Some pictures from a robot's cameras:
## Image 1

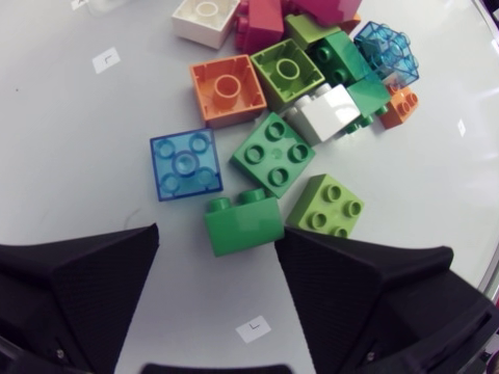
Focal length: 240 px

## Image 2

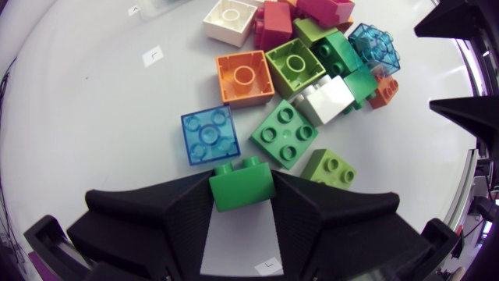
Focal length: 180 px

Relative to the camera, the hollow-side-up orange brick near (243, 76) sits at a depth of 11 cm.
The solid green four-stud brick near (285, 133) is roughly 3 cm across.
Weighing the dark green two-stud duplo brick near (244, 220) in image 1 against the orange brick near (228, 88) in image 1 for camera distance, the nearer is the dark green two-stud duplo brick.
